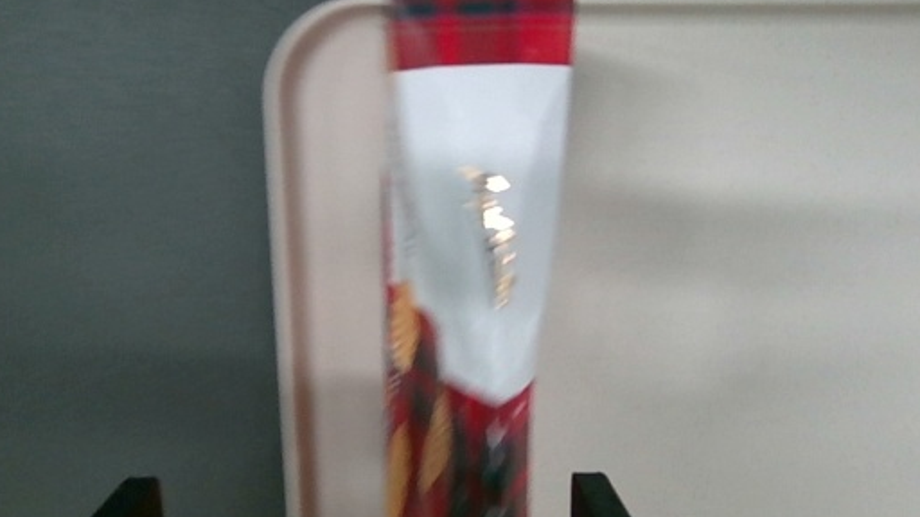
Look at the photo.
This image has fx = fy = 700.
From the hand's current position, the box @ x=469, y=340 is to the right.
